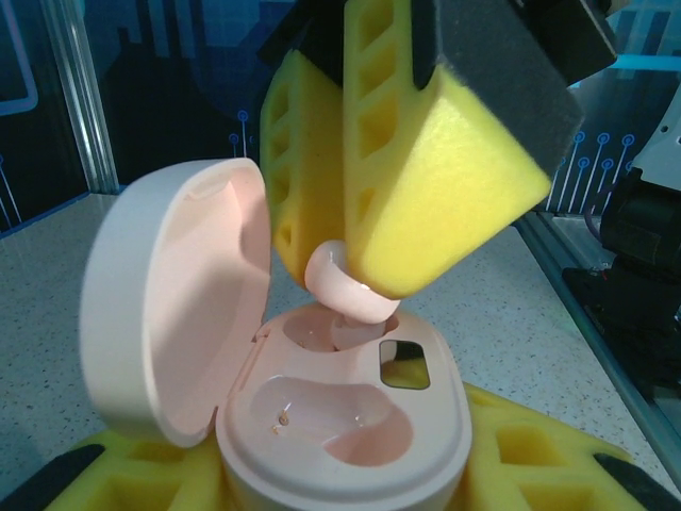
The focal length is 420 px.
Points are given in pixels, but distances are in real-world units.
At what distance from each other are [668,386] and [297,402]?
1.279 ft

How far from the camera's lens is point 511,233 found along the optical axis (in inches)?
24.01

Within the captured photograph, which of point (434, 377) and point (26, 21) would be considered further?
point (26, 21)

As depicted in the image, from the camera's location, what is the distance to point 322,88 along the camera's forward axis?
10.7 centimetres

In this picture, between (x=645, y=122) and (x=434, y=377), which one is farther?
(x=645, y=122)

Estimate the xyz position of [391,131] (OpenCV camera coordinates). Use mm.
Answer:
(10, -23, 78)

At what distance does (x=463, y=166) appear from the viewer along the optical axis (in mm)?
70

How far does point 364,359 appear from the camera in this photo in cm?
7.4

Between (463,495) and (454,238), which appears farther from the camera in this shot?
(454,238)

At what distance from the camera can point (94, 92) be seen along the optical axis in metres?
0.687

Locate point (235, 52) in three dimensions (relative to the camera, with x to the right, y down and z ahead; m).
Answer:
(-0.163, -0.315, 0.643)

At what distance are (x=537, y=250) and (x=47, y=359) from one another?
1.857 feet

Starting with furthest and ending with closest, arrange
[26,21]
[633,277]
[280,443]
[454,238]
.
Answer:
[26,21]
[633,277]
[454,238]
[280,443]

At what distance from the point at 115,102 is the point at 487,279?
26.15 inches

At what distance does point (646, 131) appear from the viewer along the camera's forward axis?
2.025ft

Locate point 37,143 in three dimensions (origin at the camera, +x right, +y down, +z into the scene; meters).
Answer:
(-0.465, -0.172, 0.630)

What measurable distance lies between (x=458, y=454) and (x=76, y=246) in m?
0.594

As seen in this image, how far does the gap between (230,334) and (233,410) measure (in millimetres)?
21

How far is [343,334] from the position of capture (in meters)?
0.082

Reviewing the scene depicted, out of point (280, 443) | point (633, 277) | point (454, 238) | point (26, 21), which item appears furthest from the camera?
point (26, 21)

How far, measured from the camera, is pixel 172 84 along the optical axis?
67.7cm

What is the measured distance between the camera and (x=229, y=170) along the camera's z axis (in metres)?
0.069
